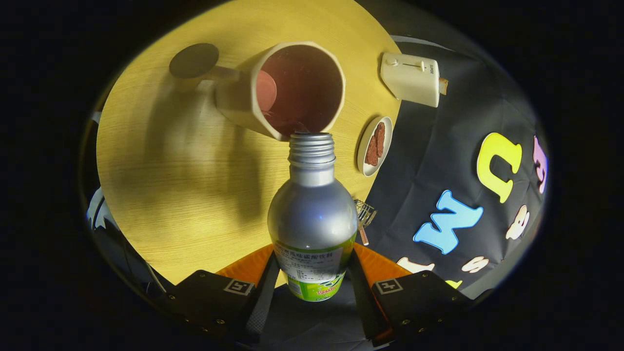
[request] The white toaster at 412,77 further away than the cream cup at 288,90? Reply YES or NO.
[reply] YES
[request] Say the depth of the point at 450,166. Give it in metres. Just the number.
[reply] 0.519
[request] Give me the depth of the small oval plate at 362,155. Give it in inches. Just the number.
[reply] 16.1
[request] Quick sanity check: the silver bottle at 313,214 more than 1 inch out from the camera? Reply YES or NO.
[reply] YES
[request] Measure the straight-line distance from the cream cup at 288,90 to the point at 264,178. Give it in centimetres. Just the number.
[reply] 16.6
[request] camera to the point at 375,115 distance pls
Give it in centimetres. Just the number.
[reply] 42.2
